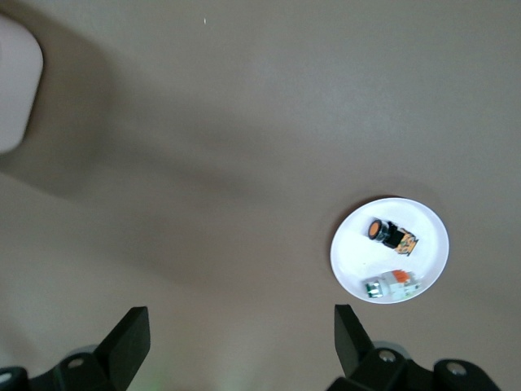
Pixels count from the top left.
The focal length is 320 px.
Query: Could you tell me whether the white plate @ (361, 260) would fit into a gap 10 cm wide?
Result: No.
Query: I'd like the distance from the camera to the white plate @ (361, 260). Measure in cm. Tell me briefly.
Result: In this image, the depth of the white plate @ (361, 260) is roughly 52.3 cm.
